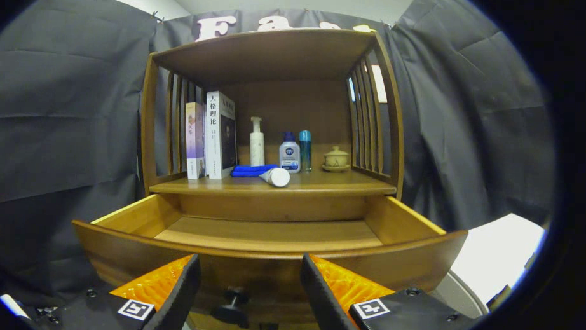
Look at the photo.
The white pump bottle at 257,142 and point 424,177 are 935 mm apart.
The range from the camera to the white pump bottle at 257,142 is 621 mm.
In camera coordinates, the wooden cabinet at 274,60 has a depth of 532 mm.
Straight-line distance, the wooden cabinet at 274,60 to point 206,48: 201 mm.
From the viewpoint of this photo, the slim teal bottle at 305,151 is 629 mm away.
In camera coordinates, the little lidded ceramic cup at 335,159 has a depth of 615 mm.
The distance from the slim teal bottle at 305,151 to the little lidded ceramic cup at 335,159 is 96 mm.
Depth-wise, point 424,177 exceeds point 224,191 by 608 mm.
